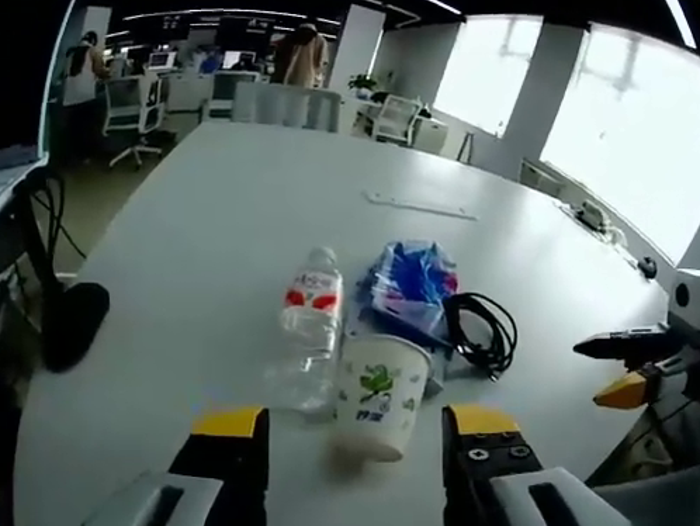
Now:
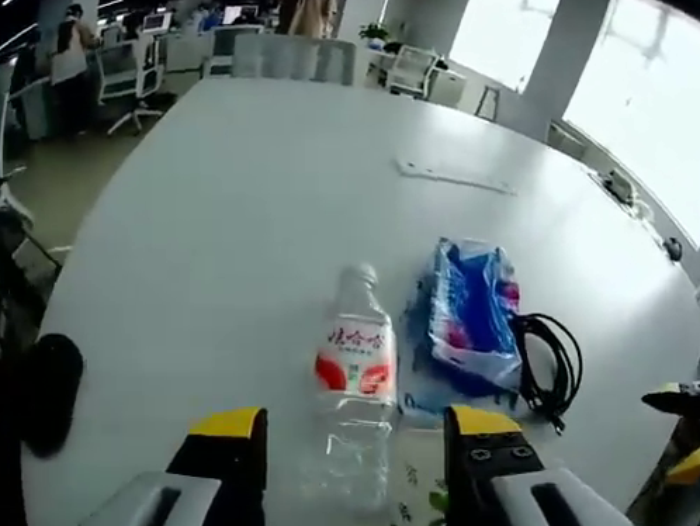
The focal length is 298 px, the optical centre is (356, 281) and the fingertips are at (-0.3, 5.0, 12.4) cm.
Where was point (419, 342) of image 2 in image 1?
[366, 304]
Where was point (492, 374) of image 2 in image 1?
[425, 325]
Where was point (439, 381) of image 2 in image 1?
[380, 330]
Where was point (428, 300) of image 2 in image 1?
[373, 275]
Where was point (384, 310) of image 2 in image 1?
[338, 271]
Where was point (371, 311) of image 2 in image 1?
[328, 270]
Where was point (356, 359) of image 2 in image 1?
[312, 290]
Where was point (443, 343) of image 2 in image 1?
[381, 298]
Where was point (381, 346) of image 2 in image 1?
[332, 285]
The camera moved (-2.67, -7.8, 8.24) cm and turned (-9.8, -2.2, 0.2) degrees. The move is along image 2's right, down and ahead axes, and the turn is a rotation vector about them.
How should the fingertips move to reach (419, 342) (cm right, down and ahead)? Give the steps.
In image 1: (366, 304)
Lens distortion: small
Corrected for the turn = (366, 304) rotated by (9.8, 2.2, -0.2) degrees = (378, 253)
Shift in y = 253 - 342 = -89 px
Pixels from centre = 253 - 281 = -28 px
Depth = (focal length * move down - pixels from centre * move ahead) / shift = (298 * (-7.8) - (-28) * 8.24) / (-89) = (-2324.4 - (-230.72)) / (-89) = -2093.68 / (-89) = 23.5 cm
Right of the camera: about 5.1 cm
Down from the camera: about 5.0 cm
From the fingertips = (right, down, depth) - fingertips = (5.1, 5.0, 23.5) - (-0.3, 5.0, 12.4) = (5.4, 0.0, 11.1) cm
Would the fingertips close on that exact spot? no
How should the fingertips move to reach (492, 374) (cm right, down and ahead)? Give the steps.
In image 1: (425, 325)
Lens distortion: too large to triangulate
Estimated depth: about 20.2 cm
Right of the camera: about 10.4 cm
Down from the camera: about 7.1 cm
From the fingertips = (right, down, depth) - fingertips = (10.4, 7.1, 20.2) - (-0.3, 5.0, 12.4) = (10.7, 2.1, 7.8) cm
Would the fingertips close on that exact spot? no
